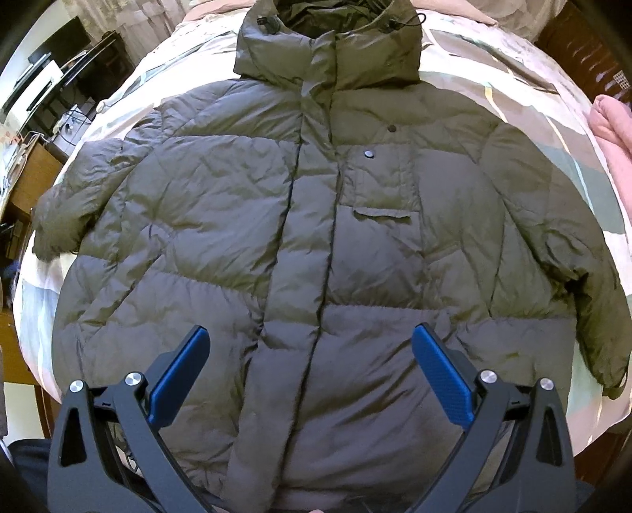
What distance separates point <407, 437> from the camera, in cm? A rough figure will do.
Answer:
Around 11 cm.
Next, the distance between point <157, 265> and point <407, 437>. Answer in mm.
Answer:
250 mm
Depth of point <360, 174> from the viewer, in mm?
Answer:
It's roughly 227 mm from the lens.
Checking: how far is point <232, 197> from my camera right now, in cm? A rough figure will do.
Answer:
22 cm, roughly.
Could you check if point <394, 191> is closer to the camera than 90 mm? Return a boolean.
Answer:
False
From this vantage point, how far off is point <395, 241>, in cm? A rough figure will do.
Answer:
Approximately 20 cm.
